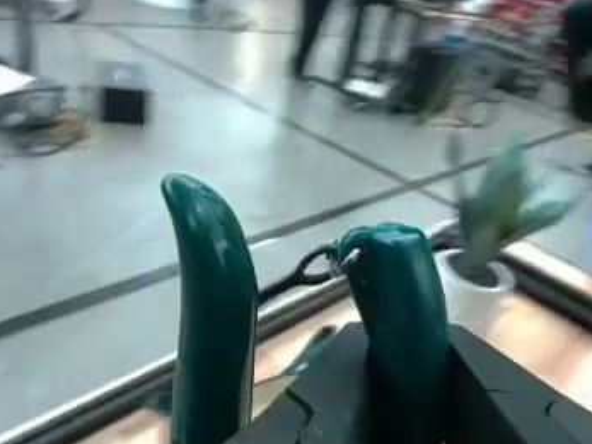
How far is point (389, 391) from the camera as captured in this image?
3.38 inches

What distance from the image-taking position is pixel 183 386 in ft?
0.336

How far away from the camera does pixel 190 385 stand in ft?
0.334

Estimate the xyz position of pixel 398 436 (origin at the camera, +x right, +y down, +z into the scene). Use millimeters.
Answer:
(16, 34, 86)

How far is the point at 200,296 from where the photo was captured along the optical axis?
101 mm

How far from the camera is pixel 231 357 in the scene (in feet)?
0.336

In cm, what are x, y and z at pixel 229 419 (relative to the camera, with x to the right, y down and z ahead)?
(-1.2, 3.7, 10.3)

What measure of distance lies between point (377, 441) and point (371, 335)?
0.017 m

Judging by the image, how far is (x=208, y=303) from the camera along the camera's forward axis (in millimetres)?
101

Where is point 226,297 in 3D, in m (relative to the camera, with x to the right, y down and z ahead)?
(-0.012, 0.014, 0.102)

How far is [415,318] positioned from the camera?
0.286 ft

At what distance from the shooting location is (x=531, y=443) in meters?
0.058

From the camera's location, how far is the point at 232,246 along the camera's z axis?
0.340 feet

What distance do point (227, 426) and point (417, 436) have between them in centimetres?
3.6
